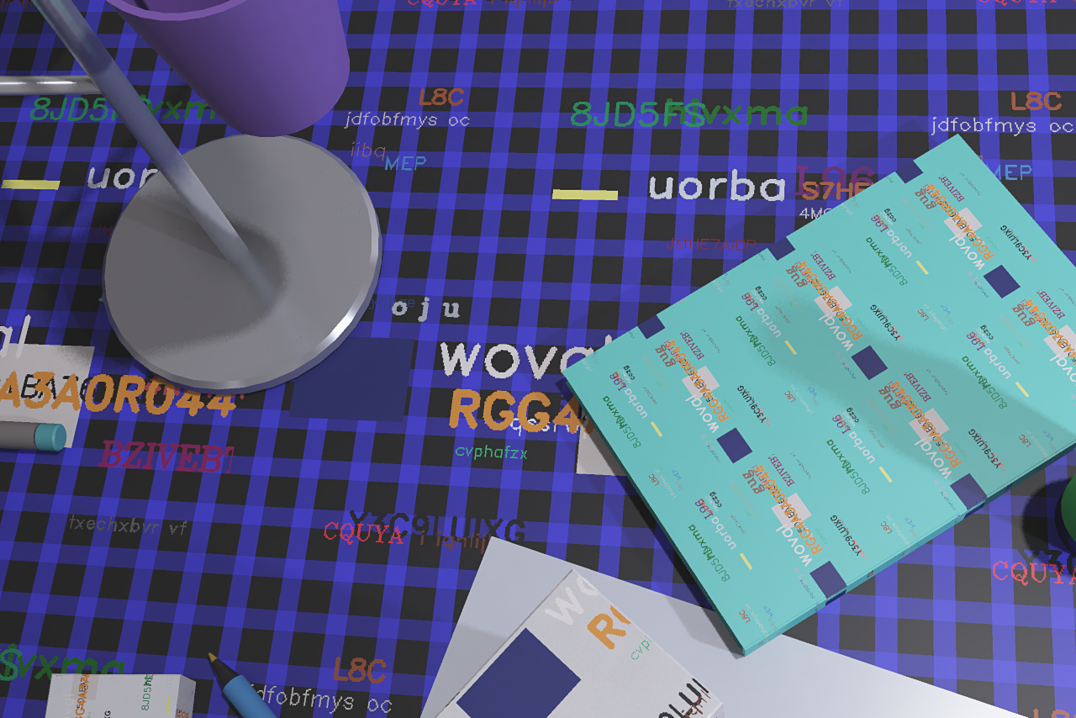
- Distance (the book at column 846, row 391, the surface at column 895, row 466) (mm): 43
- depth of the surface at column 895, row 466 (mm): 655
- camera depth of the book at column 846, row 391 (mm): 672
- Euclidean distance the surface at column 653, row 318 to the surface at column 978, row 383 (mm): 159
